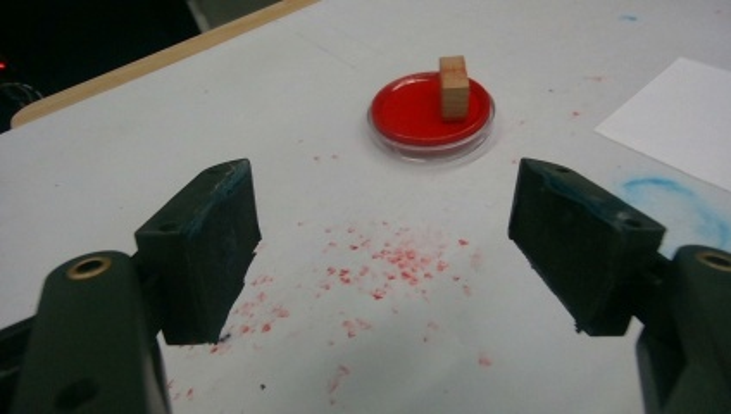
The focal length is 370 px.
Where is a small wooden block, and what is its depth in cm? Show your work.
Location: (452, 66)
Opposite edges: (454, 57), (454, 119)
Span in the image = 119 - 57 = 62 px
Physical span: about 3.8 cm
Distance = focal length * physical span / span in the image = 370 * 3.8 / 62 = 22.7 cm
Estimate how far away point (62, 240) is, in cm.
22.1
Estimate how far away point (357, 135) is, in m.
0.248
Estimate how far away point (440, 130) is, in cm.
21.9
